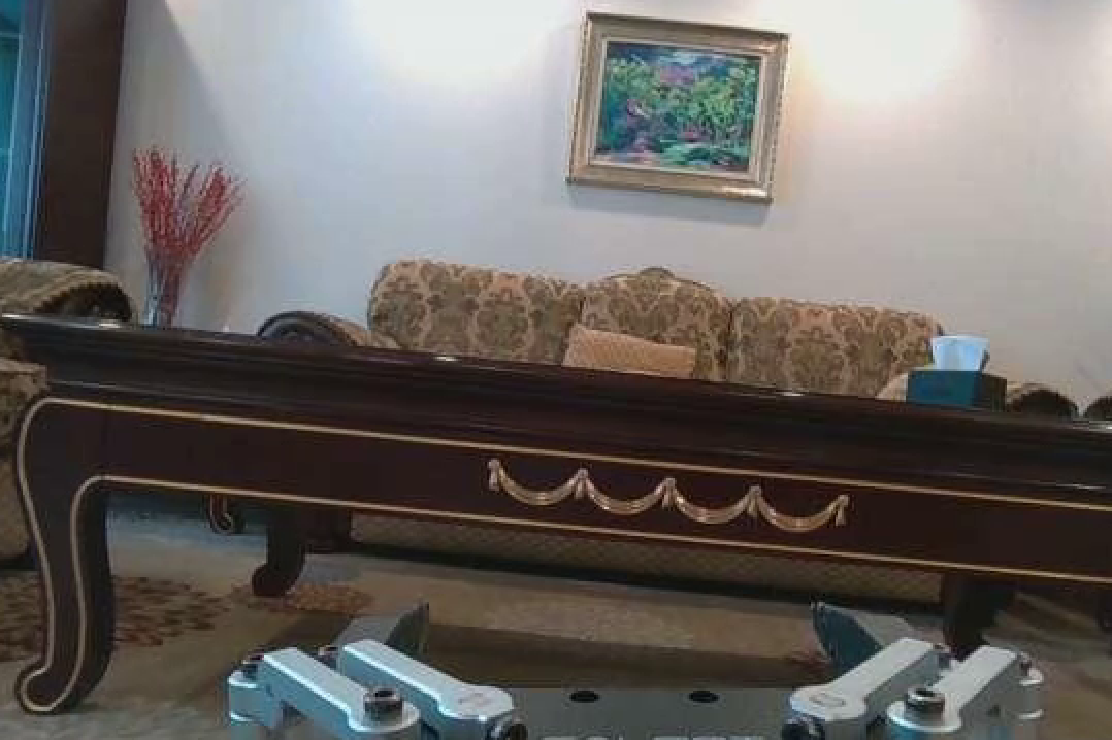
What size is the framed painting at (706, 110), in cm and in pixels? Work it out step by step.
Physical size ≈ 77.5 cm
Edges: (579, 97), (778, 118)
Size in the image = √((778 − 579)² + (118 − 97)²) = 200 px
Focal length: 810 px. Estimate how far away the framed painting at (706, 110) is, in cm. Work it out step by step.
Depth = focal length × physical size / size in the image = 810 × 77.5 / 200 = 313.9 cm
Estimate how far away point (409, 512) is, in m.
1.029
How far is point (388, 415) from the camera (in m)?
1.018
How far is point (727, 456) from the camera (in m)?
1.015
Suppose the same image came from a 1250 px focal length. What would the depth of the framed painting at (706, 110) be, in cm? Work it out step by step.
Depth = focal length × physical size / size in the image = 1250 × 77.5 / 200 = 484.4 cm
